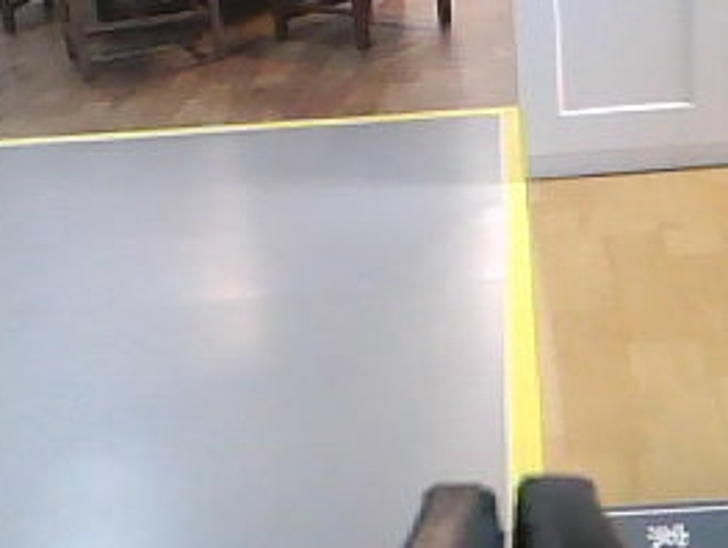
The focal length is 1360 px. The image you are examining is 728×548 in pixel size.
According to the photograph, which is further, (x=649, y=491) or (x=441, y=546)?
(x=649, y=491)

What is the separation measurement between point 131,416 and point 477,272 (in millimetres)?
709

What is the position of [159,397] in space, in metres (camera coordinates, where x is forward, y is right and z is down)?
(2.272, -0.331, 0.201)

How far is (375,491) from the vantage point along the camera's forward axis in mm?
1926

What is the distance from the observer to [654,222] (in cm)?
271.5

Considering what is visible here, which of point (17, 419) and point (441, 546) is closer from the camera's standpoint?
point (441, 546)

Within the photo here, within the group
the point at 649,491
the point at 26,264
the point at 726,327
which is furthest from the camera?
the point at 26,264

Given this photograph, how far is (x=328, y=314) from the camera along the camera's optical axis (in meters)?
2.492

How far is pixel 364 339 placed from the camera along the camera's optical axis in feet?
7.791

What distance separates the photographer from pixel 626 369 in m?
2.150

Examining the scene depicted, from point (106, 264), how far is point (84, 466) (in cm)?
78.9

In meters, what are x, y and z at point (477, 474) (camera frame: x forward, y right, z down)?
(1.922, 0.161, 0.285)

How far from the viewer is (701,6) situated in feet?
9.572

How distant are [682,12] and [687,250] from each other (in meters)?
0.655

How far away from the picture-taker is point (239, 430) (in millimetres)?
2144

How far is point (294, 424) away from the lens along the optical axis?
212.7 cm

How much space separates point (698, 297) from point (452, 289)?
17.77 inches

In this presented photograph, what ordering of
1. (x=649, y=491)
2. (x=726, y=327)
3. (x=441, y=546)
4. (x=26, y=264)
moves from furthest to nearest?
1. (x=26, y=264)
2. (x=726, y=327)
3. (x=649, y=491)
4. (x=441, y=546)

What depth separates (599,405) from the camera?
2.057 meters

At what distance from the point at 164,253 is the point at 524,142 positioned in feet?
2.792

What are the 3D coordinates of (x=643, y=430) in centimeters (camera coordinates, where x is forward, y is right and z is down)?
(197.7, 41.2, 23.2)

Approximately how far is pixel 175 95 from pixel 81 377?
1.810 metres

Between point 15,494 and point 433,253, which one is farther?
point 433,253
